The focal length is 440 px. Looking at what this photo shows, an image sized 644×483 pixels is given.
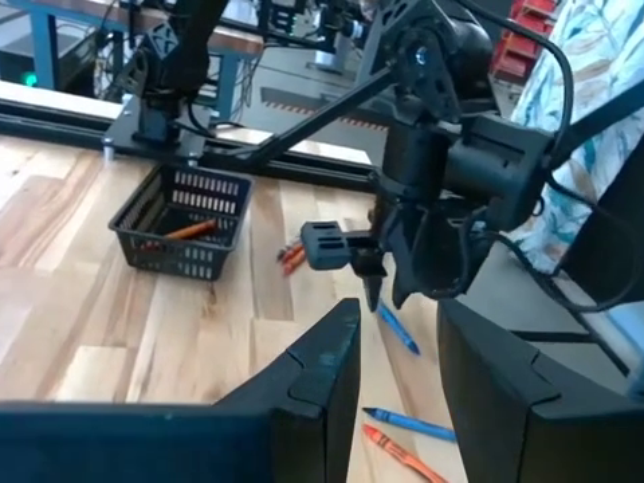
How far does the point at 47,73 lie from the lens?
5.074ft

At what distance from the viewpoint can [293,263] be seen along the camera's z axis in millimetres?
507

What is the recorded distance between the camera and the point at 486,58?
1.048 ft

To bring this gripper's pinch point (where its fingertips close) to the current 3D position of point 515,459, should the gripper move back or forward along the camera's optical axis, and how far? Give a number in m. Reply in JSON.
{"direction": "back", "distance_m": 0.047}

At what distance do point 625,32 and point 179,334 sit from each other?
2.24m

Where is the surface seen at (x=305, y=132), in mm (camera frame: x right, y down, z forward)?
(-23, -159, 640)

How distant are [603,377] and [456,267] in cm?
185.4

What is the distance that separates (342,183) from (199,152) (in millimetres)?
220

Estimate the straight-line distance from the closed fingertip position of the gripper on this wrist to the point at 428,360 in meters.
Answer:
0.35

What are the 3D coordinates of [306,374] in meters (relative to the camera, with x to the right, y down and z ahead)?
(-0.002, 0.020, 0.067)

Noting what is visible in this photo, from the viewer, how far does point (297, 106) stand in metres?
3.48

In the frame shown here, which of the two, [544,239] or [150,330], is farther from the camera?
[544,239]

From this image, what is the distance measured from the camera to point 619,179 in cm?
198.3

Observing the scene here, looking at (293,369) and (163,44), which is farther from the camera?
(163,44)

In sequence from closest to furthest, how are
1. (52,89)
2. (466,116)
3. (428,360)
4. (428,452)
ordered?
(466,116) < (428,452) < (428,360) < (52,89)

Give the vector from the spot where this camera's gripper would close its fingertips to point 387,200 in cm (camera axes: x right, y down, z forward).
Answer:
(3.5, -5.5, 26.1)

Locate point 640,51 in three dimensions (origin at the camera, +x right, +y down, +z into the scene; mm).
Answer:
(1338, -800, 1696)

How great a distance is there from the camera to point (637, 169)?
1883 millimetres

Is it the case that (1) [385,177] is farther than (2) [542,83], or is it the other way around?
(2) [542,83]

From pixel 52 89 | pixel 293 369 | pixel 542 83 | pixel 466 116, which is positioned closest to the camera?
pixel 293 369

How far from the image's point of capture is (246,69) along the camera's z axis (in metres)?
1.66

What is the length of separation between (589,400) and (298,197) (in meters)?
0.60

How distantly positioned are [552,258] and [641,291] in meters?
0.48

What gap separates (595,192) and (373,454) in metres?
2.19

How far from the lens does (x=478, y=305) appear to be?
6.390 ft

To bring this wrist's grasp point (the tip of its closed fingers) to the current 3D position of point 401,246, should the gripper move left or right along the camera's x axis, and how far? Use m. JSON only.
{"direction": "right", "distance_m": 0.048}

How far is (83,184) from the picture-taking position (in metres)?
0.55
